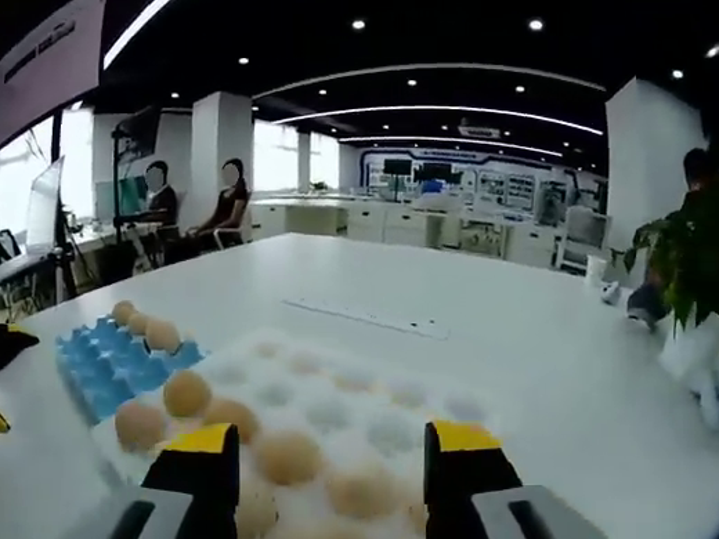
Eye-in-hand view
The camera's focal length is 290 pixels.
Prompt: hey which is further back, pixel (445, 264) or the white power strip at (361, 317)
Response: pixel (445, 264)

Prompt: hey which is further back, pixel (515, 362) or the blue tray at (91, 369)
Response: pixel (515, 362)

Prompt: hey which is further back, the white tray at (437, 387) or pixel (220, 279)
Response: pixel (220, 279)

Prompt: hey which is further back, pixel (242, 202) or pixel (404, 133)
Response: pixel (404, 133)

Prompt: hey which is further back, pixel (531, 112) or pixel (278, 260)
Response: pixel (531, 112)

